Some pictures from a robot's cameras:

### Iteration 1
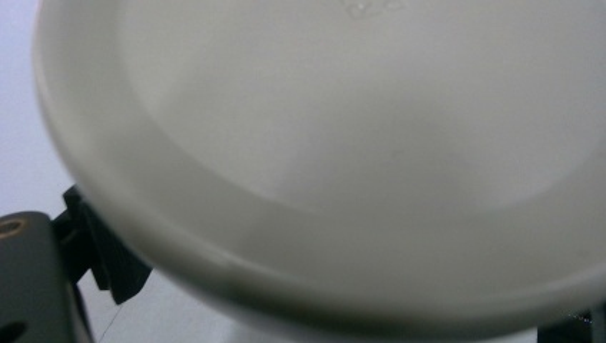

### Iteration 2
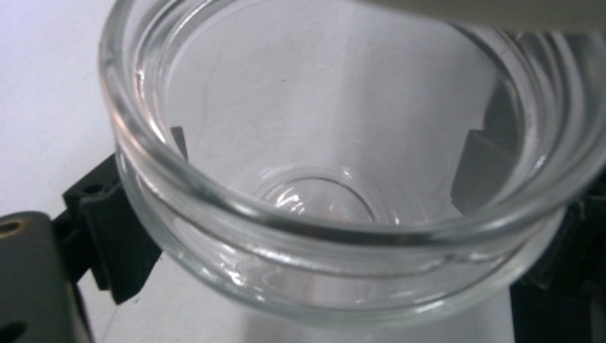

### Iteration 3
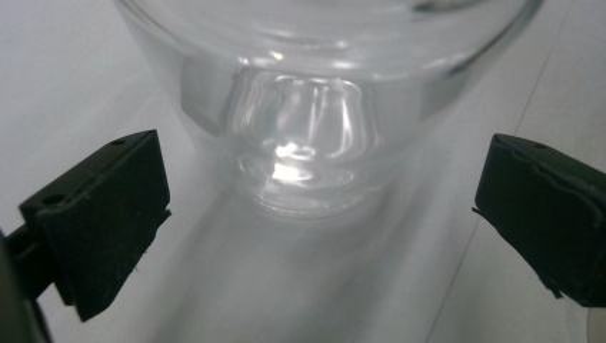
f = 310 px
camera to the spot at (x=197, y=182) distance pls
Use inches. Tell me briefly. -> Depth: 5 inches.
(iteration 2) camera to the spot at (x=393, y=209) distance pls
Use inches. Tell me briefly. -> Estimated at 7 inches.
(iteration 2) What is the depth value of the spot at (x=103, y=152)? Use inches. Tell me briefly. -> It's 8 inches away.
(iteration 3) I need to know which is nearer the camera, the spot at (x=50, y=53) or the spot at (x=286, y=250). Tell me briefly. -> The spot at (x=286, y=250) is nearer.
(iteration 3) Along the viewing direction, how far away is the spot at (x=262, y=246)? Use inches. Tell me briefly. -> Around 5 inches.
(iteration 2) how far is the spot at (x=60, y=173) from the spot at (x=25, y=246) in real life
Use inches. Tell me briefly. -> Estimated: 6 inches.
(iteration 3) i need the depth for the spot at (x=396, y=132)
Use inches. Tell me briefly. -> Its depth is about 5 inches.
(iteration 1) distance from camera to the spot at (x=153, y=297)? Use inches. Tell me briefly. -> Somewhere near 6 inches.
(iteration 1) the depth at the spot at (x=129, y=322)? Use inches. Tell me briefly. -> Roughly 6 inches from the viewpoint.
